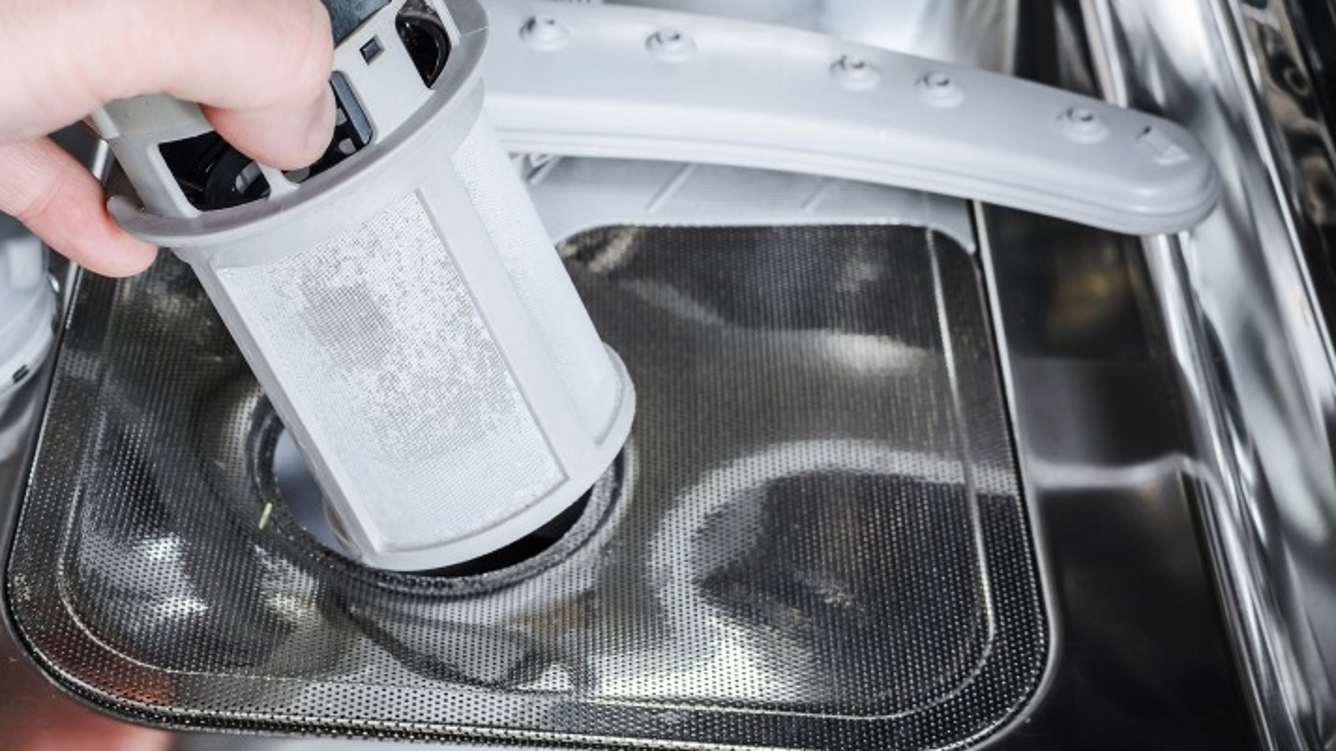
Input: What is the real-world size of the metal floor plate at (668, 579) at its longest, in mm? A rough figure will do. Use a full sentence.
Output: The true length of the metal floor plate at (668, 579), not its pixel size, is 226 millimetres.
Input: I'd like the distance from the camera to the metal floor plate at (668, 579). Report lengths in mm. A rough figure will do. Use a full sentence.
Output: The z-distance from the camera to the metal floor plate at (668, 579) is 591 millimetres.
